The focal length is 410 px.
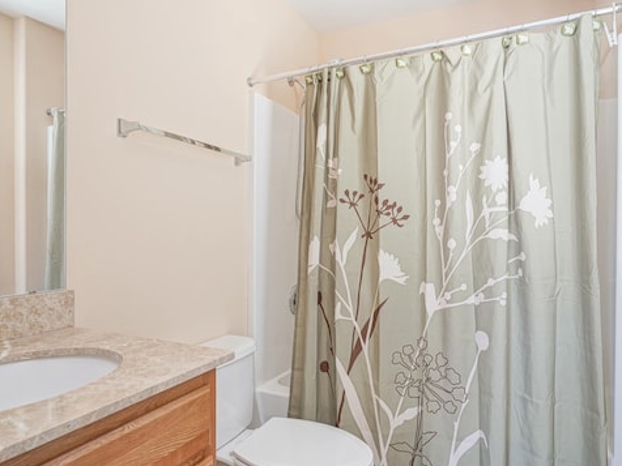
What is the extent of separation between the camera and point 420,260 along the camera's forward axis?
1.60 metres

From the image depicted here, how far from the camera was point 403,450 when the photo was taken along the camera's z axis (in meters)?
1.58

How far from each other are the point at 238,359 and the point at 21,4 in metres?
1.29

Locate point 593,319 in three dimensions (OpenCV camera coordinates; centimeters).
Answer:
(94, 29, 140)

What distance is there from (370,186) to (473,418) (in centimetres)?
95

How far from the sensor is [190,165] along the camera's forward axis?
158cm

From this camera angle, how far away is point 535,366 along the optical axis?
1465mm

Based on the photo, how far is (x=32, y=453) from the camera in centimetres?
54

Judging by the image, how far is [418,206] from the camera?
1.62 metres

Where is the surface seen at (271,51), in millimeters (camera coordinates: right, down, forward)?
(-210, -939, 2122)

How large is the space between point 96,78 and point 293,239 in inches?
50.0

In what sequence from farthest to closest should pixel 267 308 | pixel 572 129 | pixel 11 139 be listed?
pixel 267 308 → pixel 572 129 → pixel 11 139

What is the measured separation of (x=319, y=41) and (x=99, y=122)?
6.14ft

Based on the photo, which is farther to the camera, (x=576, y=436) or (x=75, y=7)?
(x=576, y=436)

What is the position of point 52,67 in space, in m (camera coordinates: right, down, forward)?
(-0.70, -0.45, 1.09)

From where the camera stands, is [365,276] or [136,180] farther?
[365,276]

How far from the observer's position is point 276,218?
82.0 inches

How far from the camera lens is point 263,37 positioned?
2.06m

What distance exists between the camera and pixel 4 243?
998mm

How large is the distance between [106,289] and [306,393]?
93 cm

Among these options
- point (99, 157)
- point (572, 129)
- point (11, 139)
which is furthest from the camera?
point (572, 129)

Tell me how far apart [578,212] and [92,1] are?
170 centimetres

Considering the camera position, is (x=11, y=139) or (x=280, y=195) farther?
(x=280, y=195)
